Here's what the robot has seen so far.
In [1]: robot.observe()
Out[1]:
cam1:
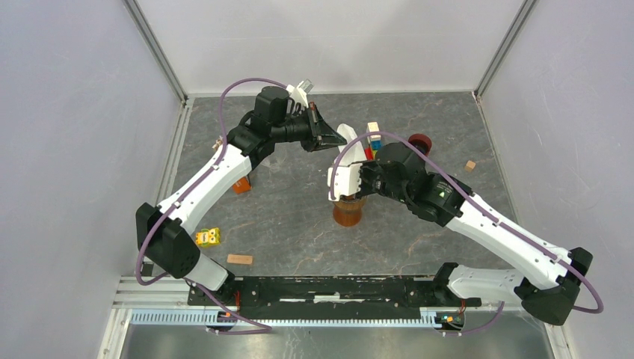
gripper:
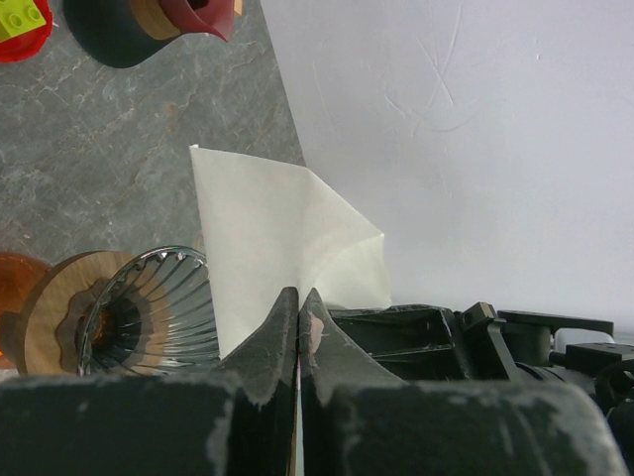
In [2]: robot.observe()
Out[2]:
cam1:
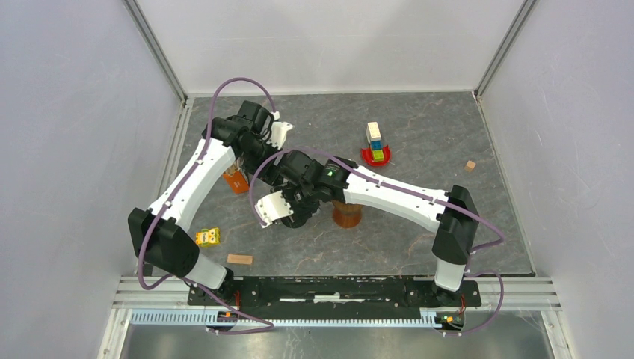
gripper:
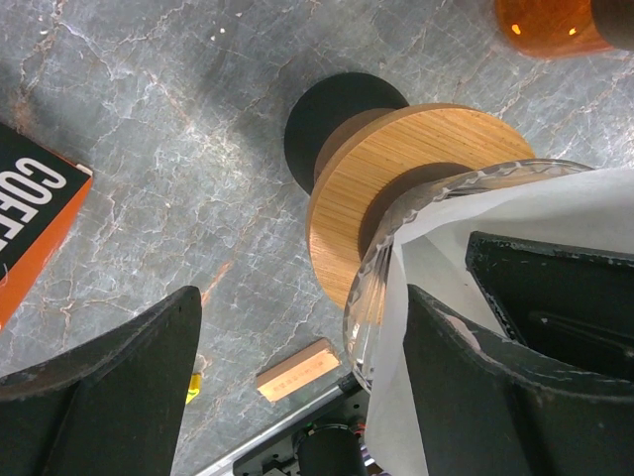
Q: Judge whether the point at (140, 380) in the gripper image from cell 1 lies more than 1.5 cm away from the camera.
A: yep
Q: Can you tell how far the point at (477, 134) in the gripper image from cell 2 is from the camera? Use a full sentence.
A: Judging by eye, the point at (477, 134) in the gripper image from cell 2 is 16.1 cm from the camera.
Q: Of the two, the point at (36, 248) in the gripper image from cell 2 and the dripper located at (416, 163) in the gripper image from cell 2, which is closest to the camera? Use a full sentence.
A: Looking at the point at (36, 248) in the gripper image from cell 2 and the dripper located at (416, 163) in the gripper image from cell 2, the camera sits closer to the dripper located at (416, 163) in the gripper image from cell 2.
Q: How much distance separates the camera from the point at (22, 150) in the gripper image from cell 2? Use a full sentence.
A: The range from the camera to the point at (22, 150) in the gripper image from cell 2 is 25.0 cm.
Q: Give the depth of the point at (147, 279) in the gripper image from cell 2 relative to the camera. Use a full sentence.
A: The camera's distance to the point at (147, 279) in the gripper image from cell 2 comes out to 32.6 cm.
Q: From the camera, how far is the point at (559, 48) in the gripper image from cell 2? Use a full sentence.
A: From where the picture was taken, the point at (559, 48) in the gripper image from cell 2 is about 25.6 cm away.
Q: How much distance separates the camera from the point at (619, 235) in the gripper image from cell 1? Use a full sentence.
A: The z-distance from the camera to the point at (619, 235) in the gripper image from cell 1 is 66.3 cm.
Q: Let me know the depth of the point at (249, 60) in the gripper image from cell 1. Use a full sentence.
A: The estimated depth of the point at (249, 60) in the gripper image from cell 1 from the camera is 61.5 cm.
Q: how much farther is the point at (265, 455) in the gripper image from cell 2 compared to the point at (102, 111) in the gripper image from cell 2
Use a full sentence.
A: Taking the point at (102, 111) in the gripper image from cell 2 as the reference, the point at (265, 455) in the gripper image from cell 2 is farther away by 16.7 cm.
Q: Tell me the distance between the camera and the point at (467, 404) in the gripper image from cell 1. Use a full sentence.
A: The depth of the point at (467, 404) in the gripper image from cell 1 is 3.3 cm.
